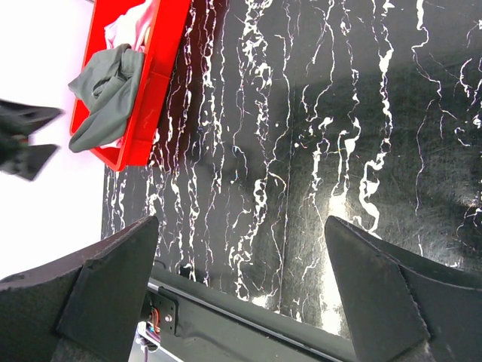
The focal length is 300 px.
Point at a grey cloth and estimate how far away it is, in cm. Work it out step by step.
Position in the image: (106, 86)
Edge pixels: (87, 149), (112, 49)
Apparent size = √((112 - 87)² + (149 - 49)²) = 103 px
Actual size ≈ 20.8 cm
Distance from the camera = focal length · actual size / apparent size = 300 · 20.8 / 103 = 60.6 cm
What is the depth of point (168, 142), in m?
0.633
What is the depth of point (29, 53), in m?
0.709
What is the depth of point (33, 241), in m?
0.734
